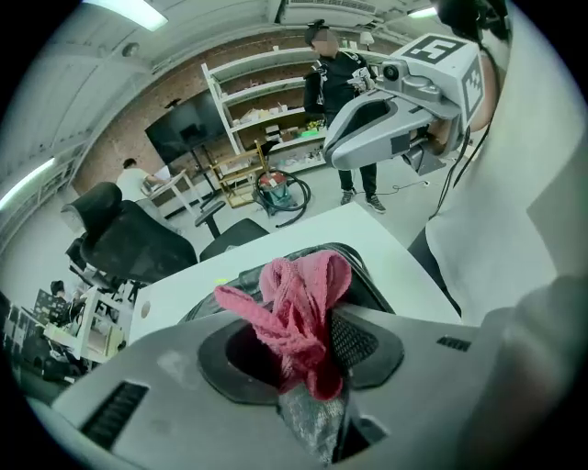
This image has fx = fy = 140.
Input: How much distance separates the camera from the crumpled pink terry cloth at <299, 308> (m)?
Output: The camera is 0.084m from the crumpled pink terry cloth at <299, 308>.
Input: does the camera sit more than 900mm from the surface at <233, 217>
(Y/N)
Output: Y
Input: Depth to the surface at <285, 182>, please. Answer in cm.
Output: I'd estimate 151.0cm.
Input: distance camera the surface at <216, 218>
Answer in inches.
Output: Close to 76.4in.
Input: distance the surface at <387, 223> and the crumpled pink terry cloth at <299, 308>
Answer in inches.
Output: Around 60.3in, point to point.
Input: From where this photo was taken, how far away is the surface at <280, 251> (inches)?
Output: Roughly 12.4in.
